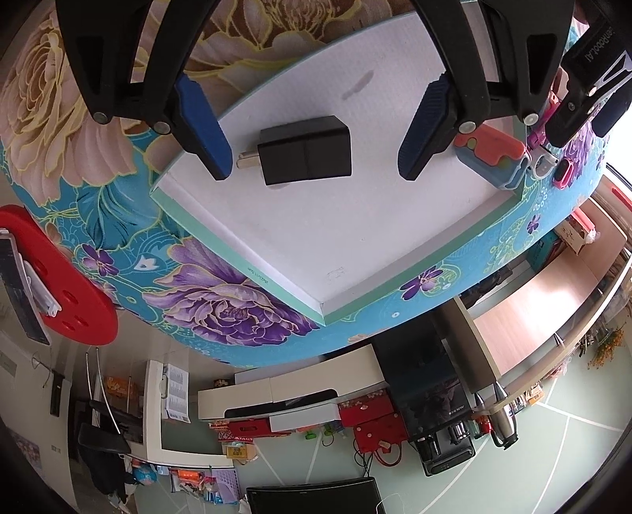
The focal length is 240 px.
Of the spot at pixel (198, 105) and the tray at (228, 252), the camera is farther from the tray at (228, 252).
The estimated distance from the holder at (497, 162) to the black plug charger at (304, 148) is 14.5 centimeters.
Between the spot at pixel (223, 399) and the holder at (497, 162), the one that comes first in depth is the holder at (497, 162).
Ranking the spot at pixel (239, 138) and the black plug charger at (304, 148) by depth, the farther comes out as the spot at pixel (239, 138).
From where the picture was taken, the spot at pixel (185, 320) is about 25.5 centimeters away.
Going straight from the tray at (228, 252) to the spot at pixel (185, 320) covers 14.8 centimeters.
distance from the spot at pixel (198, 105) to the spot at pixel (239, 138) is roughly 7.9 centimeters
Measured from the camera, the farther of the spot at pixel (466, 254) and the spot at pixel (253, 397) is the spot at pixel (253, 397).
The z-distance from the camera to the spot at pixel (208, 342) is 30.1 centimeters.
